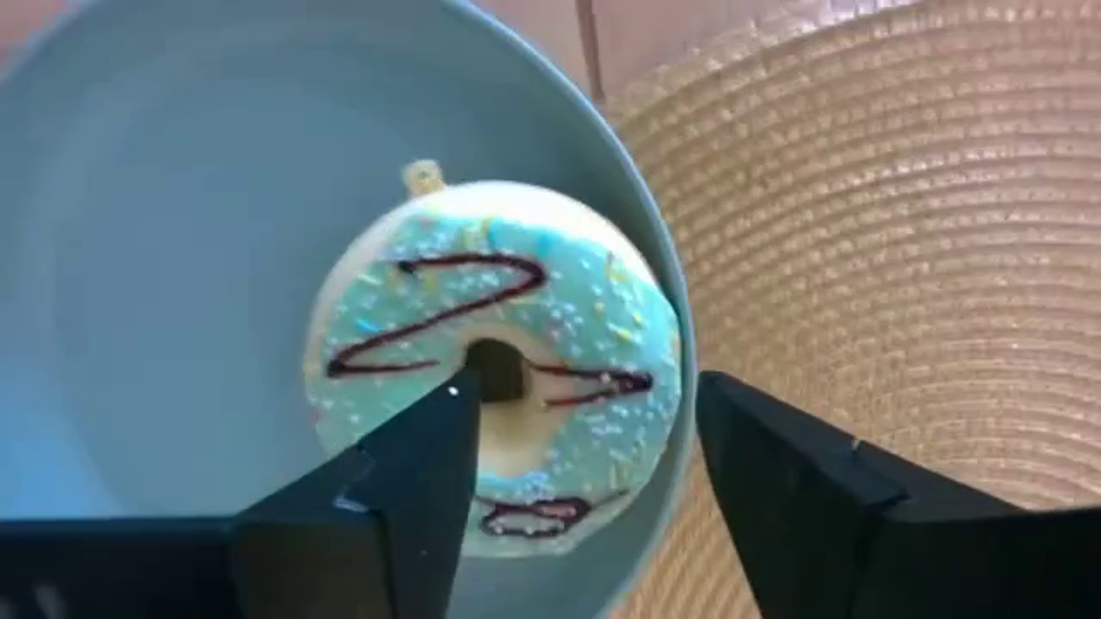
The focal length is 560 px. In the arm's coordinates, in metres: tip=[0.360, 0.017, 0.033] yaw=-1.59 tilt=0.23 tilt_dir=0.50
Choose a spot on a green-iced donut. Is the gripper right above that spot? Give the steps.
Green-iced donut: at (499, 372)
Spot straight below the gripper: (602, 393)
Error right in the picture ≈ -0.022 m
Error up in the picture ≈ 0.004 m
Picture right, in the arm's axes = (cos(yaw), sin(yaw)) = (cos(-1.59), sin(-1.59)) = (-0.019, -1.000)
Picture up, in the arm's axes = (-sin(yaw), cos(yaw)) = (1.000, -0.019)
Move = error right * picture right + error up * picture up = -0.022 * (-0.019, -1.000) + 0.004 * (1.000, -0.019) = (0.004, 0.022) m
New position = tip + move = (0.360, 0.017) + (0.004, 0.022) = (0.364, 0.039) m
Length of the move = sqrt(0.004^2 + 0.022^2) = 0.022 m
Lined up (within 0.02 m)? 0.022 >= 0.02, so no
